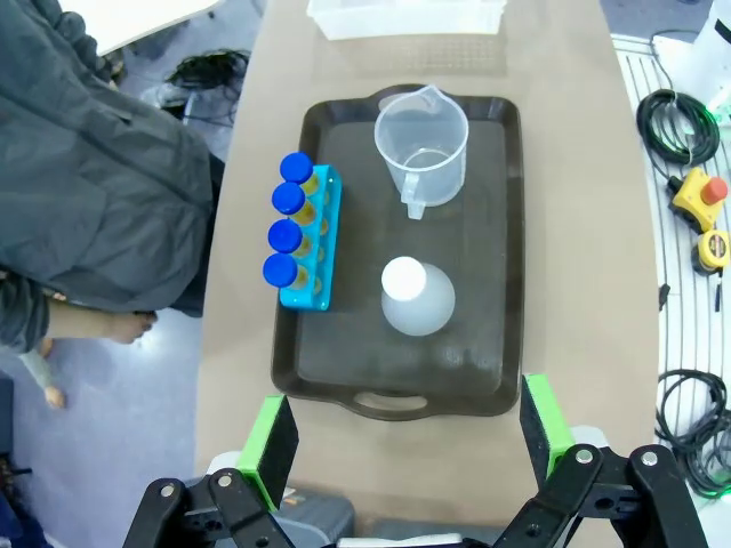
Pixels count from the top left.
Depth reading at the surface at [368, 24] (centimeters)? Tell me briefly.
Roughly 54.2 centimetres.
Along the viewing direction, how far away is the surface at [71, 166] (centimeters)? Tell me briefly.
Roughly 41.9 centimetres.
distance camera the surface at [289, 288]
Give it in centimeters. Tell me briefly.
Roughly 45.5 centimetres from the viewpoint.
